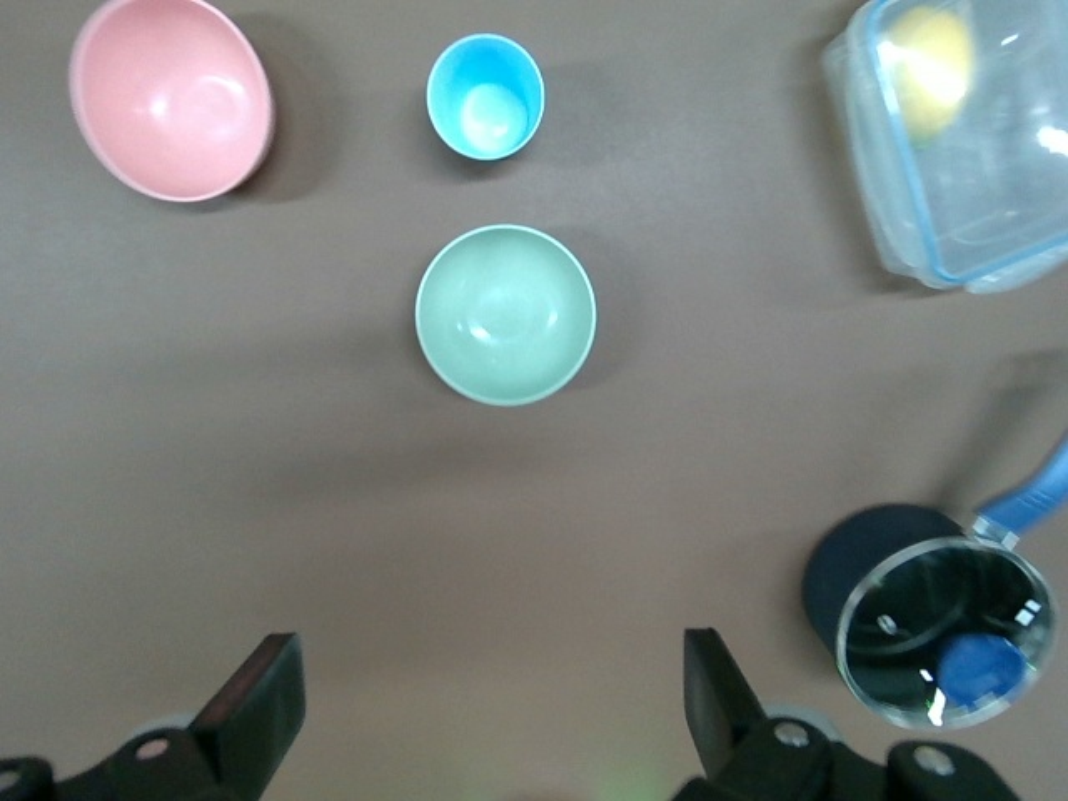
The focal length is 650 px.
What would you say the width of the green bowl at (x=506, y=307) is?
1: 28 cm
2: 14 cm
Answer: 2
Depth to the blue bowl at (x=484, y=87), please.
1: 12 cm
2: 30 cm
3: 49 cm
4: 19 cm
Answer: 3
The green bowl at (x=506, y=307) is how far from the camera?
1: 28 cm
2: 15 cm
3: 52 cm
4: 96 cm
Answer: 3
